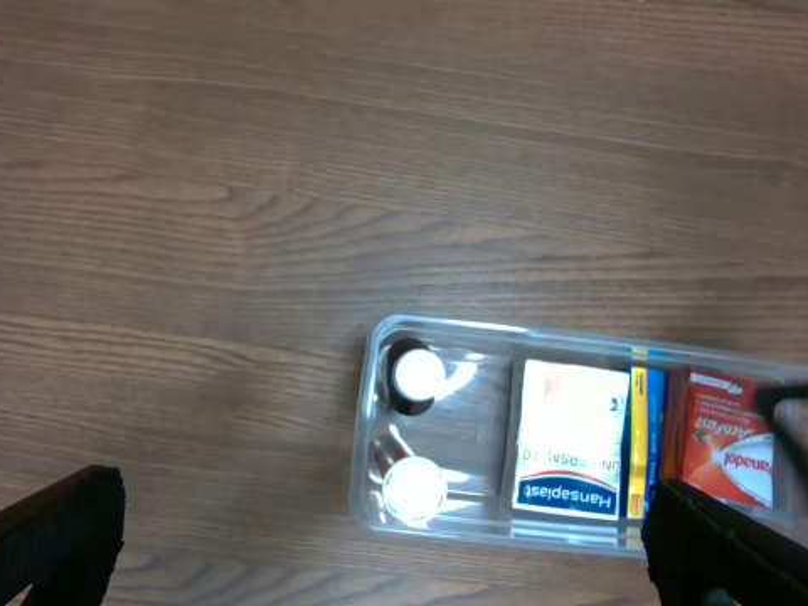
> In gripper-forward terms, how far away is the white cap near (419, 372) from the tips, in mm? A rough figure will do. Tell me briefly.
Looks like 198 millimetres.
> I'm aiming for the white cap near (419, 372): left or right from here? Tell me briefly.
Right, that's it.
